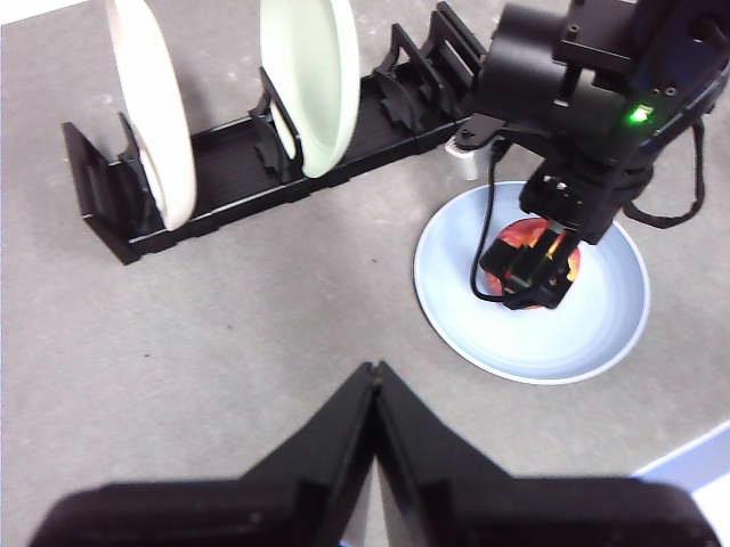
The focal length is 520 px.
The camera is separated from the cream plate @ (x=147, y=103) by 35.9 cm.
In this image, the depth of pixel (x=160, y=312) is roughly 47.2 cm.
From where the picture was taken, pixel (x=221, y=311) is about 47.1 cm away.
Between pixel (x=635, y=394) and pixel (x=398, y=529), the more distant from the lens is pixel (x=635, y=394).
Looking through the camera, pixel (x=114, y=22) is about 43.5 cm away.
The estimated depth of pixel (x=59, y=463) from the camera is 41.1 cm.
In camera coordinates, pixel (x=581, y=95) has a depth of 28.8 cm.
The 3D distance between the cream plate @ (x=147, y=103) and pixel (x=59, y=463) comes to 28.8 cm.
